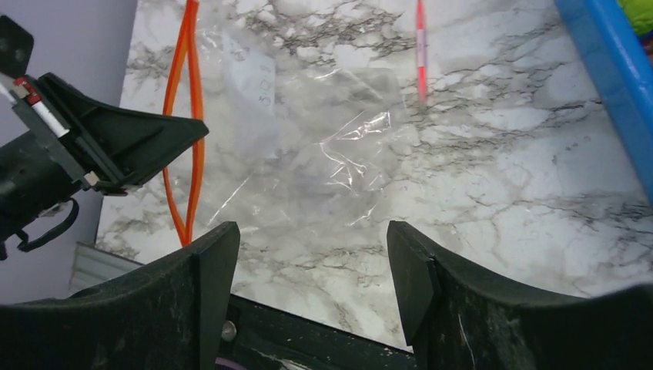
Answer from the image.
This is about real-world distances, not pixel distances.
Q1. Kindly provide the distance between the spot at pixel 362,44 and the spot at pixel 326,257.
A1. 11.4 in

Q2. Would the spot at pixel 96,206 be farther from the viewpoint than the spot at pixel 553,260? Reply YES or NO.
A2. YES

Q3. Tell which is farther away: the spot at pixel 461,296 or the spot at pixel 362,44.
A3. the spot at pixel 362,44

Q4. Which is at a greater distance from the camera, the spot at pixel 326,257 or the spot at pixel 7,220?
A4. the spot at pixel 326,257

